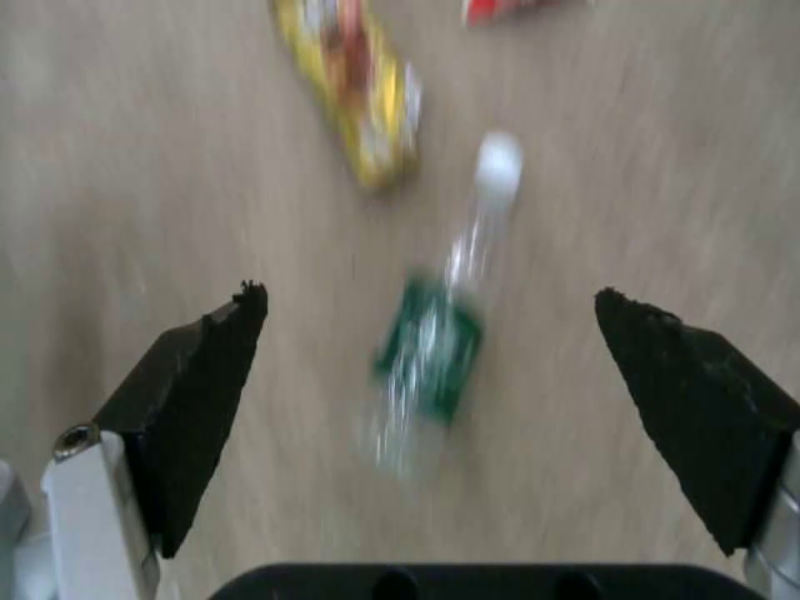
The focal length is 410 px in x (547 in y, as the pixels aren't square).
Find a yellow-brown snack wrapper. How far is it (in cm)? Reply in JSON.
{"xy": [371, 92], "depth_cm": 34.3}
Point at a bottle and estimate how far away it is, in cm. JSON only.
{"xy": [426, 359], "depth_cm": 23.7}
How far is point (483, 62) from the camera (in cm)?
33.6
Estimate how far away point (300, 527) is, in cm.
30.9
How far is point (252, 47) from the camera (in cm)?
40.7
